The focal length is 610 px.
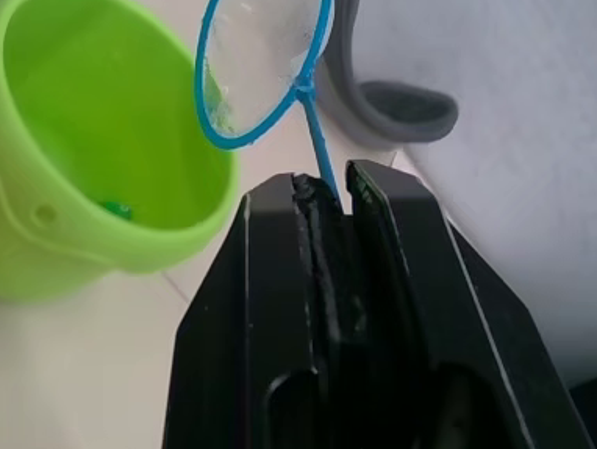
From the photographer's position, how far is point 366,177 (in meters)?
0.079

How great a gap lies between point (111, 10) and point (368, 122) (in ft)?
1.222

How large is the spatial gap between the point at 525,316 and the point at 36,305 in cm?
25.2

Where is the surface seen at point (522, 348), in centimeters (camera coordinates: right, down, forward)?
(2.2, 1.2, 6.2)

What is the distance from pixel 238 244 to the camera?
0.229 feet

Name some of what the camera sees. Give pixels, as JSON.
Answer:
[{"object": "small green toy", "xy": [108, 207]}]

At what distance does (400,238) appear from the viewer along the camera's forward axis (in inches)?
2.64

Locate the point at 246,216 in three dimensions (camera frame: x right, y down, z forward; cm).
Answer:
(-0.6, -0.1, 7.3)

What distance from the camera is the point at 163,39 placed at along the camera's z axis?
0.255 meters

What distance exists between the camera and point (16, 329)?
26.0cm

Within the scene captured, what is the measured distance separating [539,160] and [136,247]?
2.016 feet

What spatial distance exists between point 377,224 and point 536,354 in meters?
0.021

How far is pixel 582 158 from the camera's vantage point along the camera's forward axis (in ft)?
2.309

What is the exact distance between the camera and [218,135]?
0.543 ft

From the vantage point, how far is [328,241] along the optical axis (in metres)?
0.072
